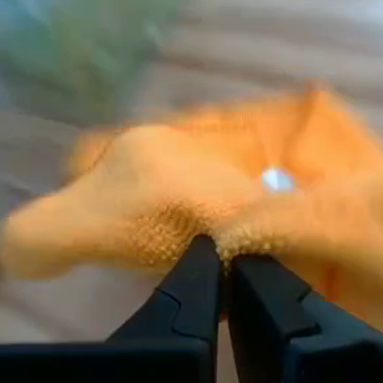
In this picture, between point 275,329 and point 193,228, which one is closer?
point 275,329

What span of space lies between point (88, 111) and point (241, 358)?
278 millimetres

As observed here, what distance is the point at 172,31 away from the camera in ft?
1.191

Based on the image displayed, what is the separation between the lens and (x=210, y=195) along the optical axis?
0.117 meters

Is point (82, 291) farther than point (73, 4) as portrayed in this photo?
Yes

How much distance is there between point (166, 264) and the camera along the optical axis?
0.116 meters

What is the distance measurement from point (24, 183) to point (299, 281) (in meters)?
0.292

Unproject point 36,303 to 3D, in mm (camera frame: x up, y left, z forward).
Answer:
(-76, 105, 289)

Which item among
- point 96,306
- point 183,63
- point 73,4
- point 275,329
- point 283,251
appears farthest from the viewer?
point 183,63

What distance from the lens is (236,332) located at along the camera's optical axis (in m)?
0.090

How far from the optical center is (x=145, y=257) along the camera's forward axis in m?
0.119

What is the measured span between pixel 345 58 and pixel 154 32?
0.152 meters

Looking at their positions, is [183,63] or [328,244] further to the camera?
[183,63]

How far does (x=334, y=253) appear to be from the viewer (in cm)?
11.0

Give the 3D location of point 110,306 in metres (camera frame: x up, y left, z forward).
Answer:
(-0.075, 0.053, 0.280)

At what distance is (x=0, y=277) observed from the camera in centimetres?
30.1

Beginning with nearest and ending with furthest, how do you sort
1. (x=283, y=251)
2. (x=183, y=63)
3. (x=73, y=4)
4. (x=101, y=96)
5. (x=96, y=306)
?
1. (x=283, y=251)
2. (x=73, y=4)
3. (x=96, y=306)
4. (x=101, y=96)
5. (x=183, y=63)

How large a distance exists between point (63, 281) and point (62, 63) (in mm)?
143

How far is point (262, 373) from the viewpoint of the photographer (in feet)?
0.235

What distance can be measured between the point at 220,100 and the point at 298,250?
9.39 inches

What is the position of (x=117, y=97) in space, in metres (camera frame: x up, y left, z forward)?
(0.072, 0.057, 0.326)

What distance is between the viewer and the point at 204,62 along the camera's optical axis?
0.344 metres

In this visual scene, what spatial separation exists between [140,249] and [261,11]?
298mm
